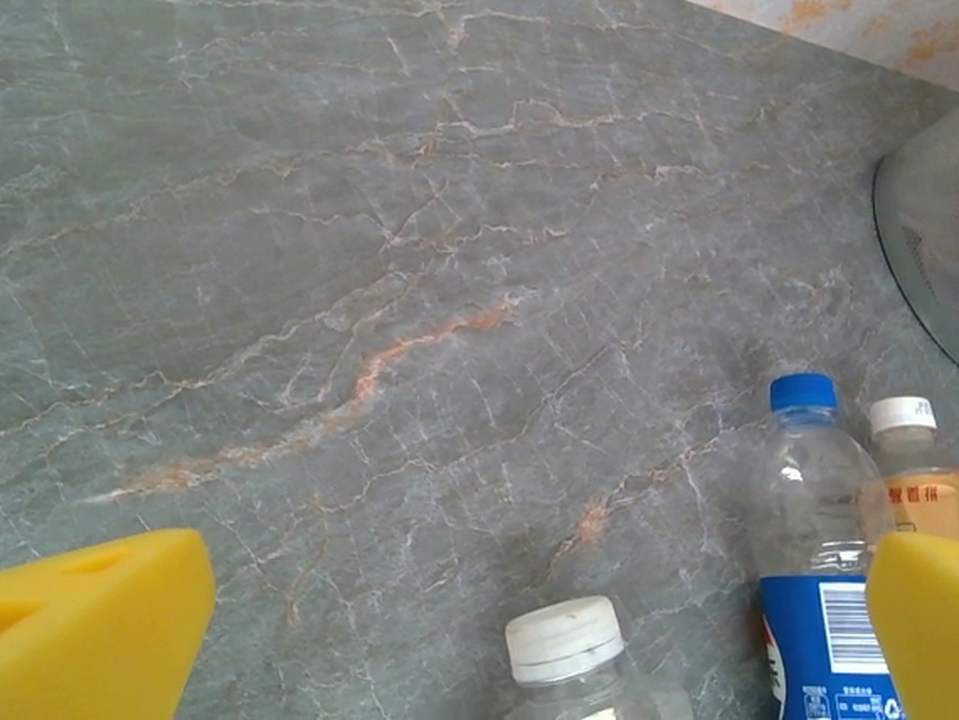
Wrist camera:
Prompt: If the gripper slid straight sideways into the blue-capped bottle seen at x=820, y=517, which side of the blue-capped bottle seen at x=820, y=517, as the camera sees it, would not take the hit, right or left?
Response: right

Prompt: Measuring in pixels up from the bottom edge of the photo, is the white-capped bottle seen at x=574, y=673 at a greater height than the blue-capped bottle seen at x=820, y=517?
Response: no

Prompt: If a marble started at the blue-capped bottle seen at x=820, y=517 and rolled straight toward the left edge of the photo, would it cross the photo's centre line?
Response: yes

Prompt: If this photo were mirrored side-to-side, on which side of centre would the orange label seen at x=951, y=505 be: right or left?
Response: left

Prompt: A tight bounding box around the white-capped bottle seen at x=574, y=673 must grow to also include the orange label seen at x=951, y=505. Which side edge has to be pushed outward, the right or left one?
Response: right

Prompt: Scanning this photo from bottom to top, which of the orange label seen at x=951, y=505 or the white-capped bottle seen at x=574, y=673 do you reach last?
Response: the orange label

